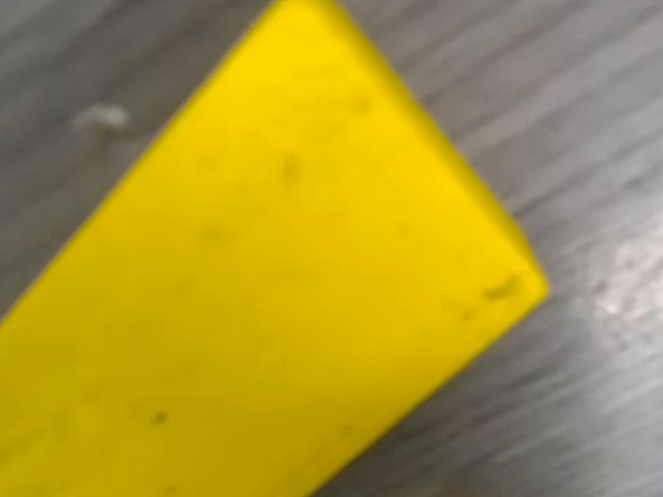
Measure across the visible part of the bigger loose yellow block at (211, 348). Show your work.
Actual size ~ 2.8 cm
Edge pixels: (77, 232), (345, 465)
Size in pixels = sqrt((345 - 77)**2 + (465 - 232)**2) = 355 px
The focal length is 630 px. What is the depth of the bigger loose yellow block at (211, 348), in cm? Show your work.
Distance from the camera = focal length * actual size / size in pixels = 630 * 2.8 / 355 = 5.0 cm
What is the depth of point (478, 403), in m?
0.073
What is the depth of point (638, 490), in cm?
8.1
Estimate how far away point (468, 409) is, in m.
0.074
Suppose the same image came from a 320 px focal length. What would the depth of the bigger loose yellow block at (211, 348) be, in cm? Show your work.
Distance from the camera = focal length * actual size / size in pixels = 320 * 2.8 / 355 = 2.5 cm
